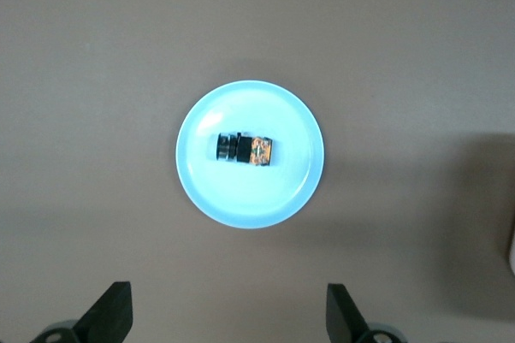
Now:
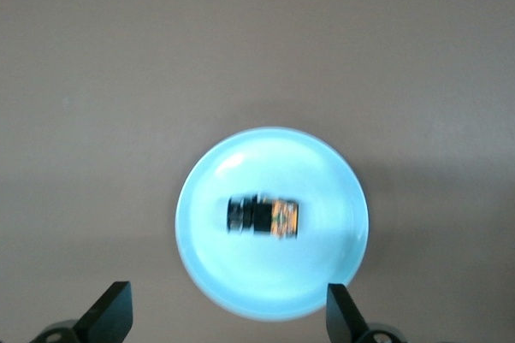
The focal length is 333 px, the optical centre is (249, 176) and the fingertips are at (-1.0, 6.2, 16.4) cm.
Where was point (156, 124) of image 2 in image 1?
[162, 71]
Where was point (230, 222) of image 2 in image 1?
[219, 152]
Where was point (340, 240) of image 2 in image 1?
[301, 170]
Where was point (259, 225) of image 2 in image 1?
[241, 156]
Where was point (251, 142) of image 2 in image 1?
[238, 91]
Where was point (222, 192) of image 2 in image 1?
[214, 130]
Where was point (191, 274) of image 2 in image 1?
[187, 194]
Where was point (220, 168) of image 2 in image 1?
[212, 111]
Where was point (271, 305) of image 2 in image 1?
[248, 218]
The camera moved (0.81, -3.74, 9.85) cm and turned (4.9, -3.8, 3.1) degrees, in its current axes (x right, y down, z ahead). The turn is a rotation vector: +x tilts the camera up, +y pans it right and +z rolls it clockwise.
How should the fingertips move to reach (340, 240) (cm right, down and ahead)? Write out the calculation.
Match in image 1: (301, 170)
Lens distortion: small
With the camera's turn undone = (301, 170) rotated by (-4.9, 3.8, -3.1) degrees = (324, 195)
Disparity in y = 195 − 240 = -45 px
Pixels from centre = 195 − 176 = 19 px
Depth = (focal length × move down − pixels from centre × move ahead) / disparity = (333 × (-3.74) − 19 × 9.85) / (-45) = (-1245.42 − 187.15) / (-45) = -1432.57 / (-45) = 31.8 cm
Right of the camera = (x − centre x) × depth / focal length = (340 − 249) × 31.8 / 333 = 8.7 cm
Down from the camera = (y − centre y) × depth / focal length = (240 − 176) × 31.8 / 333 = 6.1 cm
Offset = (right, down, depth) − fingertips = (8.7, 6.1, 31.8) − (-1.0, 6.2, 16.4) = (9.7, -0.1, 15.4) cm
Between the fingers? no
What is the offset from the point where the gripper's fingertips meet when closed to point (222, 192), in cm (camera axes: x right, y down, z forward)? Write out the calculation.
Match in image 1: (214, 130)
Lens distortion: small
With the camera's turn undone = (214, 130) rotated by (-4.9, 3.8, -3.1) degrees = (235, 160)
Disparity in y = 160 − 192 = -32 px
Pixels from centre = 160 − 176 = -16 px
Depth = (focal length × move down − pixels from centre × move ahead) / disparity = (333 × (-3.74) − (-16) × 9.85) / (-32) = (-1245.42 − (-157.6)) / (-32) = -1087.82 / (-32) = 34.0 cm
Right of the camera = (x − centre x) × depth / focal length = (222 − 249) × 34.0 / 333 = -2.8 cm
Down from the camera = (y − centre y) × depth / focal length = (192 − 176) × 34.0 / 333 = 1.6 cm
Offset = (right, down, depth) − fingertips = (-2.8, 1.6, 34.0) − (-1.0, 6.2, 16.4) = (-1.8, -4.6, 17.6) cm
Between the fingers? no
